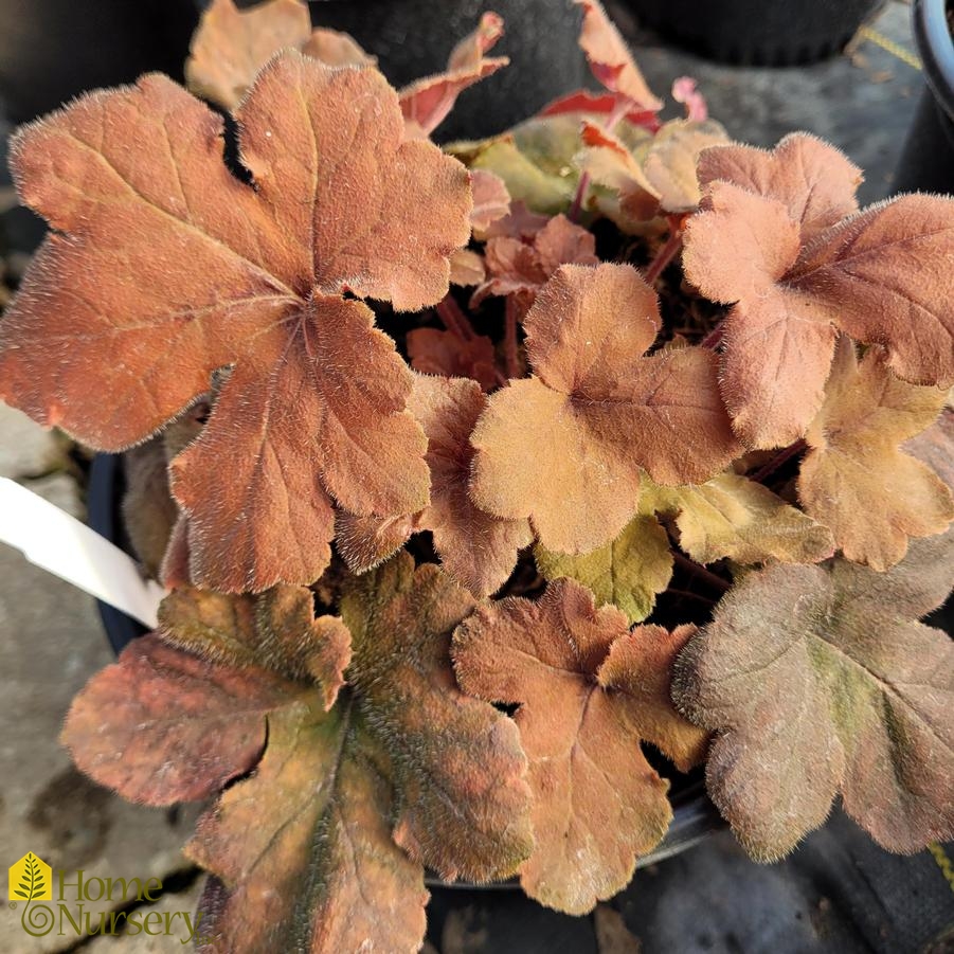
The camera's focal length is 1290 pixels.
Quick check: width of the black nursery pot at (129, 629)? 8.1 inches.
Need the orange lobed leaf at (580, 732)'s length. 3.2 inches.
